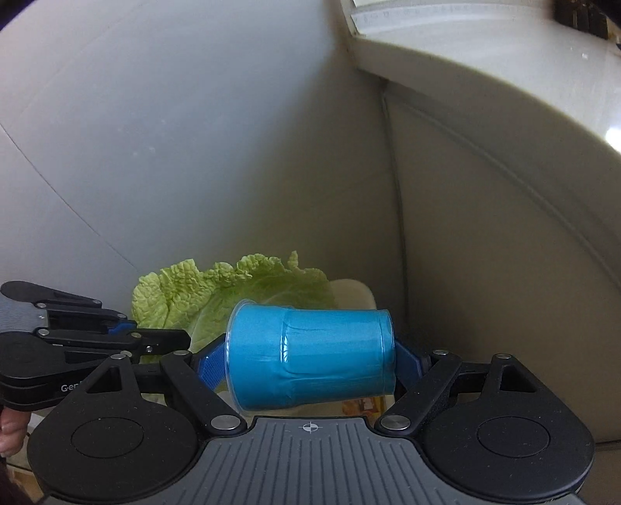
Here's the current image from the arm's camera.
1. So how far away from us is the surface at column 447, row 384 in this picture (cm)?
About 7.2 cm from the camera.
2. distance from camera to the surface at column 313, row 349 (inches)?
About 4.4 in from the camera.
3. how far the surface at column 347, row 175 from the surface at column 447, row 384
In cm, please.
approx 31.1 cm
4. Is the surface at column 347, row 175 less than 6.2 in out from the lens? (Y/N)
N
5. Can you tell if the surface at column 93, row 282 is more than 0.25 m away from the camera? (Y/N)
Y
